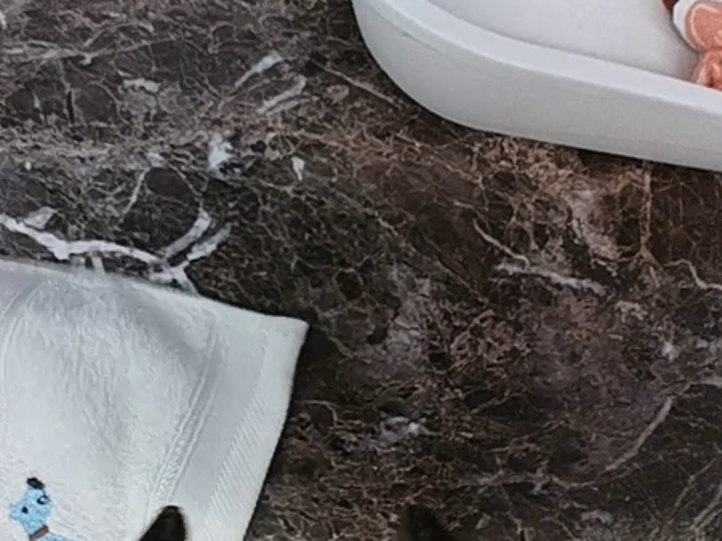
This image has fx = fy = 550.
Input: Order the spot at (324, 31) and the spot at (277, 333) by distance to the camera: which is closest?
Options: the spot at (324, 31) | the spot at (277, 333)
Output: the spot at (277, 333)
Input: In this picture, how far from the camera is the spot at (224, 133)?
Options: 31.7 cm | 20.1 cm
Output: 20.1 cm
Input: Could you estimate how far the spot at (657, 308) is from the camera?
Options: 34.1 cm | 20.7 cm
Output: 20.7 cm
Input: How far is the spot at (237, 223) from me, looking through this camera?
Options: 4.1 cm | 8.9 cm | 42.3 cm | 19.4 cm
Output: 19.4 cm
